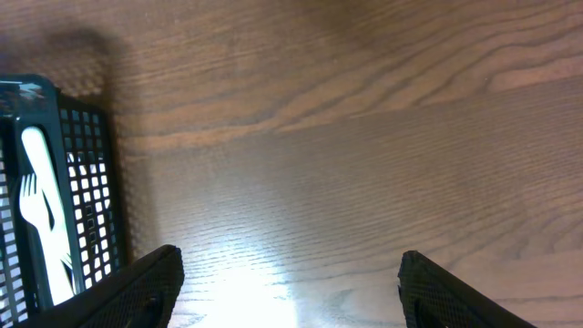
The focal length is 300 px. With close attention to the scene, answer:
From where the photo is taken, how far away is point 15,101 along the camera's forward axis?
272mm

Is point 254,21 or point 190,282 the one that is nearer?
point 254,21

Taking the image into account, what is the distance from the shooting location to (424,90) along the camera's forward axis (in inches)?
11.91

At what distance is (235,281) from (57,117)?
0.739ft

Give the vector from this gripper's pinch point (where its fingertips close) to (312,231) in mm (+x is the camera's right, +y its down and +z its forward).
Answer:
(26, 39, 221)

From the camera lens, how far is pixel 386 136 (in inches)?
12.08

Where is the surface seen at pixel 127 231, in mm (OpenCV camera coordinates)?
(-177, 76, 322)

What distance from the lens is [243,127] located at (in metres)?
0.310

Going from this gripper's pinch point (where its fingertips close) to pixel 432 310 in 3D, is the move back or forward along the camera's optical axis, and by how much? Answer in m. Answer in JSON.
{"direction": "back", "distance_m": 0.019}

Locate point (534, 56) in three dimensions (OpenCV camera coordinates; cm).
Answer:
(24.9, -10.8, 29.7)

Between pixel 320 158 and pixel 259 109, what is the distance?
81 millimetres

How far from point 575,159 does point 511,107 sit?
86 millimetres

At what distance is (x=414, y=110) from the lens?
0.998 feet

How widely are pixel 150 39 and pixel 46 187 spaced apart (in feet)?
0.622

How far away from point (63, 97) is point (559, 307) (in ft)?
1.715

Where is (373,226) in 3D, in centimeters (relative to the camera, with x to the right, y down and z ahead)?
(9.0, 6.8, 31.3)

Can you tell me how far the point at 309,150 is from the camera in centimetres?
31.0

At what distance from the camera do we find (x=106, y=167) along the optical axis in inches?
11.84

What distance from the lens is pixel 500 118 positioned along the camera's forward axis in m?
0.302

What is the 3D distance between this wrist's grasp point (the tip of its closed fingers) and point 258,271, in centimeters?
24.2

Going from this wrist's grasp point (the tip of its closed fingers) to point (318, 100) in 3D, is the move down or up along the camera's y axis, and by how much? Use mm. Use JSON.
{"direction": "up", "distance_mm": 99}

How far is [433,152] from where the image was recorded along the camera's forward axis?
12.06 inches

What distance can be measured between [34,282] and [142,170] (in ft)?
0.556

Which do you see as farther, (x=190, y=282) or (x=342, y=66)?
(x=190, y=282)
